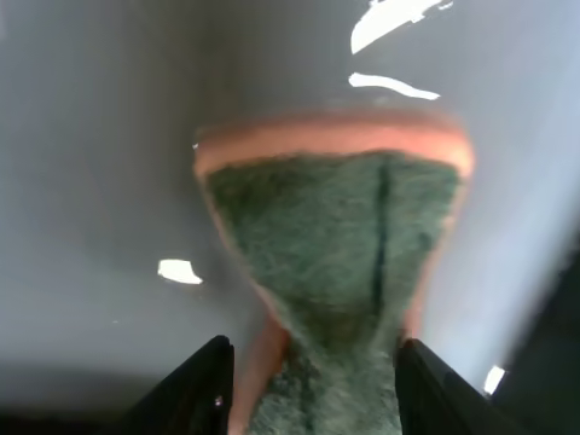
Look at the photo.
From this vantage point, how far off is the green-and-orange sponge located at (x=340, y=242) in cm?
6.8 centimeters
Can you tell how much farther the camera is from the surface at (x=152, y=285) than from the surface at (x=568, y=54) in cm?
2.4 centimeters
closer to camera: the surface at (x=140, y=365) or the surface at (x=506, y=144)?
The surface at (x=506, y=144)
What is the direct line distance between the surface at (x=140, y=365) and the green-and-orange sponge located at (x=340, y=242) in cm?
7.9 centimeters
Please determine whether the surface at (x=346, y=192) is closer to the camera than the surface at (x=48, y=307).
Yes
Please report the distance between the lens and the surface at (x=75, y=384). [cm]
11.7 centimeters
